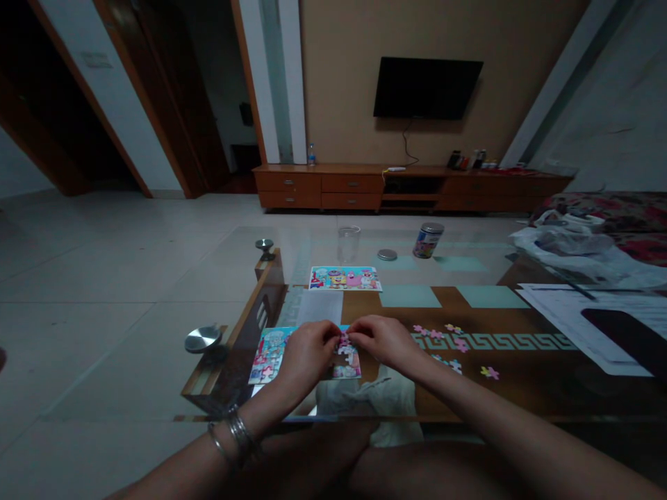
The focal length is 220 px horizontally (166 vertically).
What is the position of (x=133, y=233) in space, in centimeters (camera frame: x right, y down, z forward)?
(-132.9, -14.9, 145.8)

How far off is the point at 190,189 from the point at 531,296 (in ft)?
8.477

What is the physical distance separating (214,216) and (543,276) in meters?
1.987

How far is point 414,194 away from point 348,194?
52.5cm

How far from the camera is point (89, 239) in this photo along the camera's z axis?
4.504 ft

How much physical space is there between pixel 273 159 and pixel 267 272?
1.567m

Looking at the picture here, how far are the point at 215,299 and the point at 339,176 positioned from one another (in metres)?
1.305

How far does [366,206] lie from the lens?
5.836 ft

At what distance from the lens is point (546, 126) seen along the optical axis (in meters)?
1.572

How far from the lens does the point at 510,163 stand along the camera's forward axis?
1.797 m

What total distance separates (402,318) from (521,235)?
49.8cm

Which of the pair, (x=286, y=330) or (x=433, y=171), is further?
(x=433, y=171)

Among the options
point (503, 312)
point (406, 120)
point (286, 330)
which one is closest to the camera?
point (286, 330)

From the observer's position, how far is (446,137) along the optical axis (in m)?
1.718

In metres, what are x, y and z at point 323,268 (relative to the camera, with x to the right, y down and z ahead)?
(-0.023, 0.059, 0.528)

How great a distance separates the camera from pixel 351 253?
21.79 inches

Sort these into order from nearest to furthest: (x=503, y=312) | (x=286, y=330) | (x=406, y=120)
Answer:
(x=286, y=330) < (x=503, y=312) < (x=406, y=120)

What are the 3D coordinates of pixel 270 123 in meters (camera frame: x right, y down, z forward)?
(-0.470, -1.243, 1.590)

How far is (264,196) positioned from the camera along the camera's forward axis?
64.03 inches

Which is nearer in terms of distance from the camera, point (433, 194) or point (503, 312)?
point (503, 312)

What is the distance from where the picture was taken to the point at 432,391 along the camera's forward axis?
0.747ft

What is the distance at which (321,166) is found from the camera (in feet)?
5.927
